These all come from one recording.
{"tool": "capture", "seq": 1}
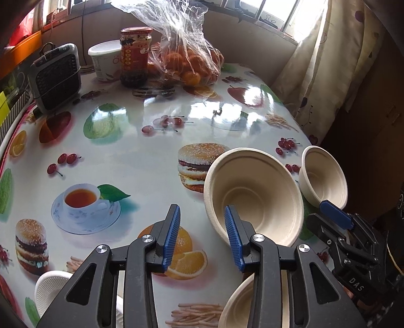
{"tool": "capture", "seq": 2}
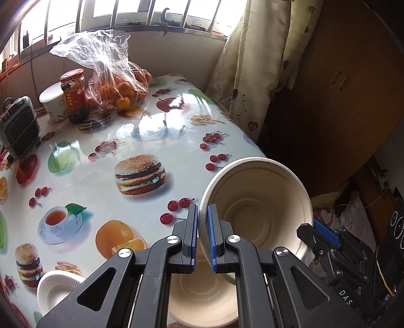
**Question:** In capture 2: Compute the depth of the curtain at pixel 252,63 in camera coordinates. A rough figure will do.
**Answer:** 428 mm

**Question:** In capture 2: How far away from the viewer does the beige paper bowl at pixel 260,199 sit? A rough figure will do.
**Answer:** 174 mm

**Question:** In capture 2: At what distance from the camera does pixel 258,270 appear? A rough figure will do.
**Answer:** 53 mm

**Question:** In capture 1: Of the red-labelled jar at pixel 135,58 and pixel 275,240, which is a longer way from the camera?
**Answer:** the red-labelled jar at pixel 135,58

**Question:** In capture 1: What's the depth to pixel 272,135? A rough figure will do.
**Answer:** 296 mm

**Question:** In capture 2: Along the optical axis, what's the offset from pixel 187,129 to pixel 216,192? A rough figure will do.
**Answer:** -227 mm

